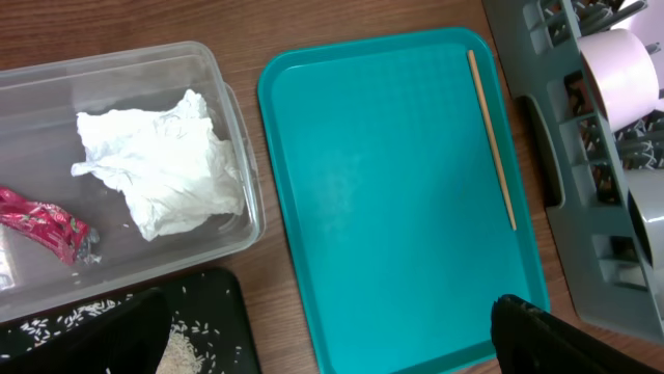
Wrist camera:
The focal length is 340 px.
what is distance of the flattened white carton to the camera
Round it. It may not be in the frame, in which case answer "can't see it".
can't see it
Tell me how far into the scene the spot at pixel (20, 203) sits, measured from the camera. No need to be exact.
334 mm
